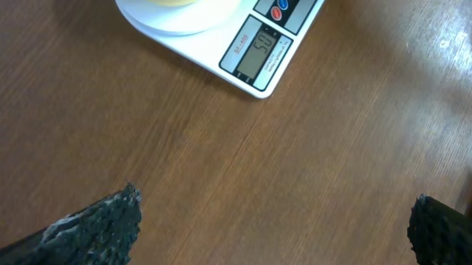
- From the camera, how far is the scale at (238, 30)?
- 310 mm
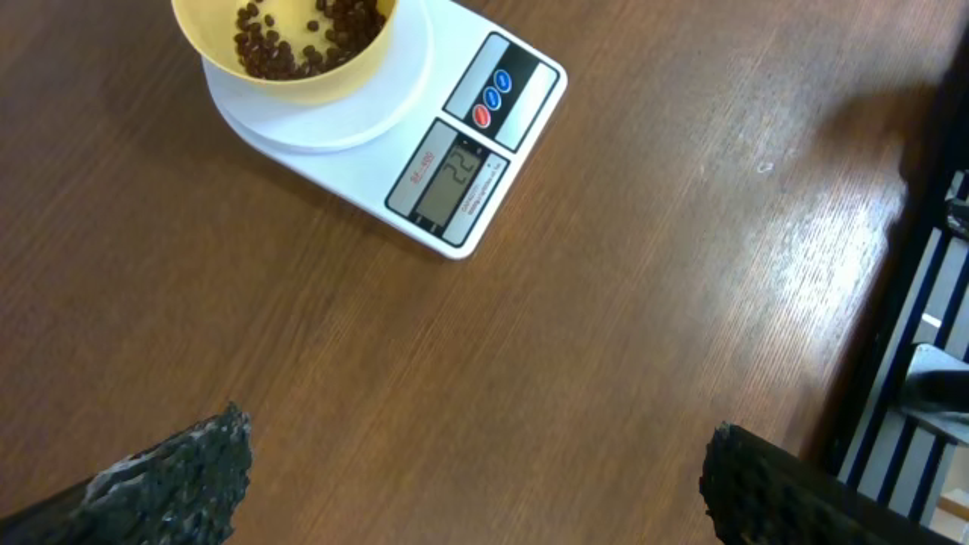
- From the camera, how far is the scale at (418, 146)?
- 311 mm
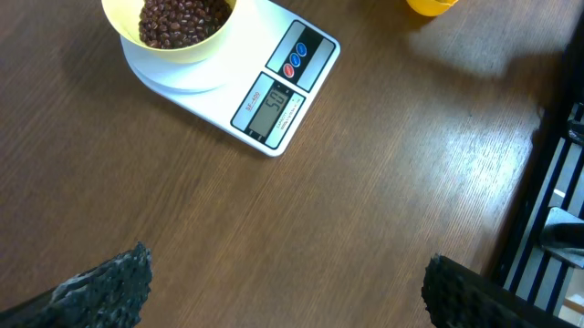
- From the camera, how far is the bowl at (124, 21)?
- 269 mm
